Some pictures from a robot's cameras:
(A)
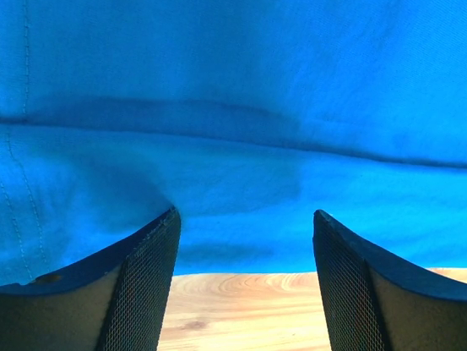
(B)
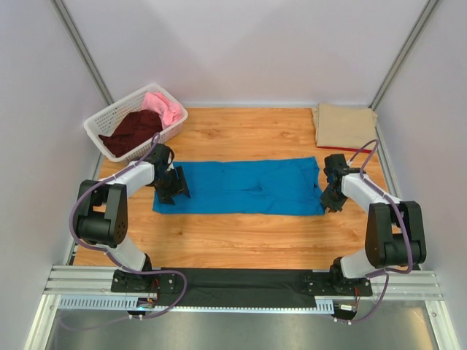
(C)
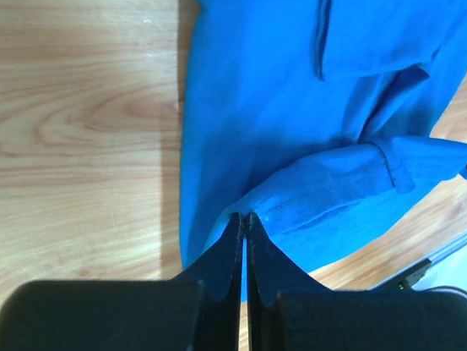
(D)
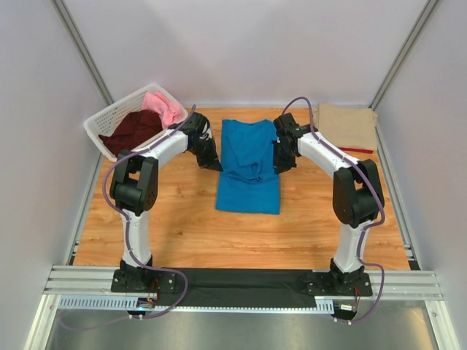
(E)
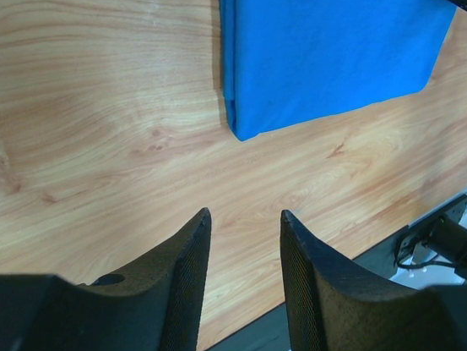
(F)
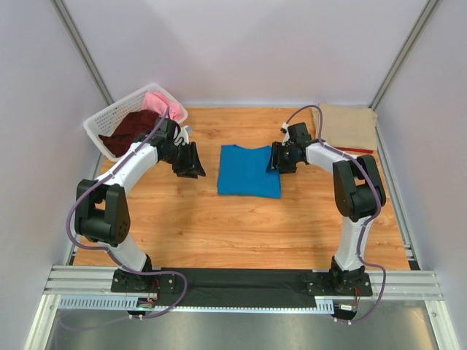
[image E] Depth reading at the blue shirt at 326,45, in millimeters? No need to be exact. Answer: around 241 mm
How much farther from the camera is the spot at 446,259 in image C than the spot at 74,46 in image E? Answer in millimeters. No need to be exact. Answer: 521 mm
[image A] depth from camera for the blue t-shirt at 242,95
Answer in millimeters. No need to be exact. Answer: around 118 mm
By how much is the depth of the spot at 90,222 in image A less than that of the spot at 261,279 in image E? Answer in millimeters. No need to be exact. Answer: 237 mm
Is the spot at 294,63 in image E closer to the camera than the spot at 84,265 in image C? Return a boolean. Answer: false
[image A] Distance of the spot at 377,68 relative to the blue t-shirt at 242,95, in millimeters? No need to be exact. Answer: around 54 mm
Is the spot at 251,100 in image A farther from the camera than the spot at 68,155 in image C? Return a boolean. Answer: false
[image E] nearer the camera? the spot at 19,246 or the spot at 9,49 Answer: the spot at 9,49
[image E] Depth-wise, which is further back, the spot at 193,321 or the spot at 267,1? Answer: the spot at 267,1
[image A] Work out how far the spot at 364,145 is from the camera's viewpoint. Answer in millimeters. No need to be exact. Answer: around 148 mm
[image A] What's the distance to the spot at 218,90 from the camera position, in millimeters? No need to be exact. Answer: around 115 mm
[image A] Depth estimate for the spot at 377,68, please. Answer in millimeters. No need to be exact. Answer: around 123 mm
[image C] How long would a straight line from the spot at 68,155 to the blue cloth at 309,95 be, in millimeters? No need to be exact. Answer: around 128 mm
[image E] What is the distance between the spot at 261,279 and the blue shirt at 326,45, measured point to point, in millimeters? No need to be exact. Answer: around 256 mm
